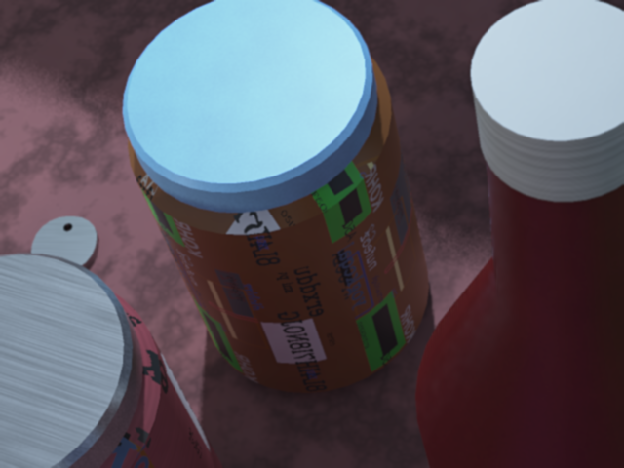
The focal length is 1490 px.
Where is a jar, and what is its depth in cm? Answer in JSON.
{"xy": [280, 189], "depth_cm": 45.4}
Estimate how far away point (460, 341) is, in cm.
31.5
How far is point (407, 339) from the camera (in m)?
0.556
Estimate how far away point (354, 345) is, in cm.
53.2
